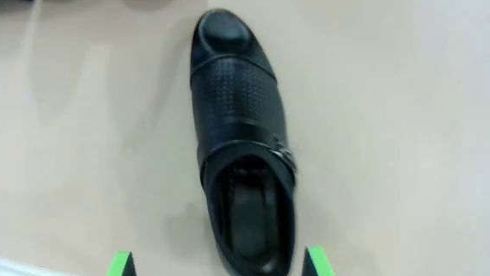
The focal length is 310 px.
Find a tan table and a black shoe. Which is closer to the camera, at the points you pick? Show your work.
Tan table: at (387, 83), depth ≈ 31.3 cm
Black shoe: at (241, 187), depth ≈ 24.1 cm
Depths: 24.1 < 31.3
Closer: black shoe
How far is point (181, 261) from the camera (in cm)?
32.5
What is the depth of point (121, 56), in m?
0.322
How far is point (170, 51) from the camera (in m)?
0.320
